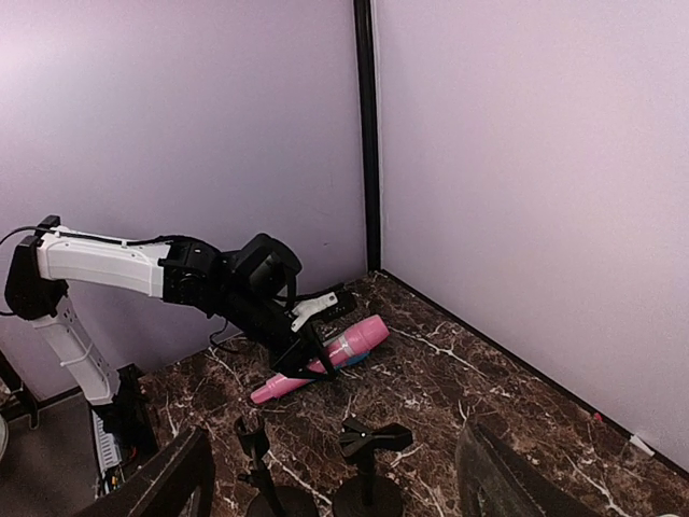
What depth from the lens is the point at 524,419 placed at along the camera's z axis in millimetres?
589

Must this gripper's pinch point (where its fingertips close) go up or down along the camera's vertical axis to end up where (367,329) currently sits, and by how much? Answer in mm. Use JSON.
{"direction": "down", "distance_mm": 50}

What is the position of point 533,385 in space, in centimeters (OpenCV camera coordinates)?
(40.9, 25.8, 65.4)

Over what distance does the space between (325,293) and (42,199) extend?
56.1 cm

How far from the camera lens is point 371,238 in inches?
41.68

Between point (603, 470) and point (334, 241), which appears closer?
point (603, 470)

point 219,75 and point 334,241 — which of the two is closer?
point 219,75

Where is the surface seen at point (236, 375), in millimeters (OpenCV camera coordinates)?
(-211, 249, 752)

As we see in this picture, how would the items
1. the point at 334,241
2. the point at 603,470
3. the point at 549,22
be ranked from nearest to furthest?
the point at 549,22
the point at 603,470
the point at 334,241

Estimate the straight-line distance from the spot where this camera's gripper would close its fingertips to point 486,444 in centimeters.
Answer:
4.1

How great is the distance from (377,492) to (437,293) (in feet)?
1.783

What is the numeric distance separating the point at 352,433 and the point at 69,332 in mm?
425

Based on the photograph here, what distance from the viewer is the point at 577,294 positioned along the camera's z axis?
1.872 feet

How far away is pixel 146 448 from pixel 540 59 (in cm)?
98.0

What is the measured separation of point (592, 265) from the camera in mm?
529

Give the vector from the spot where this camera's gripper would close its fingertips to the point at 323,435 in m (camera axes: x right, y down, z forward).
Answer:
(-0.020, 0.265, 0.520)

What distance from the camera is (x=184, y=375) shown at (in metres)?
0.752

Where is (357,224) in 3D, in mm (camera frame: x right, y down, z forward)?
(66, -98, 1028)

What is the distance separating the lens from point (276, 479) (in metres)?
0.540

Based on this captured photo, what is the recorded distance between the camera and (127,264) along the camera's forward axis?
403mm

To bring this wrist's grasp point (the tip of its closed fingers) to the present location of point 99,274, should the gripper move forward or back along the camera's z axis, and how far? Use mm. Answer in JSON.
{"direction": "forward", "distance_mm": 305}

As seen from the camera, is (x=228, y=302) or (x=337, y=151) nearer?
(x=228, y=302)

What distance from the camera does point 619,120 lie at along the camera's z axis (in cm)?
40.6

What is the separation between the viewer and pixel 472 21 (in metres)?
0.546

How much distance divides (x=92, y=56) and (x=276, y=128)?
42.1 cm

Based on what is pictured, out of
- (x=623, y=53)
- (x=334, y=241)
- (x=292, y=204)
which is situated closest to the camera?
(x=623, y=53)

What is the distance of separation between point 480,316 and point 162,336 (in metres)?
0.752
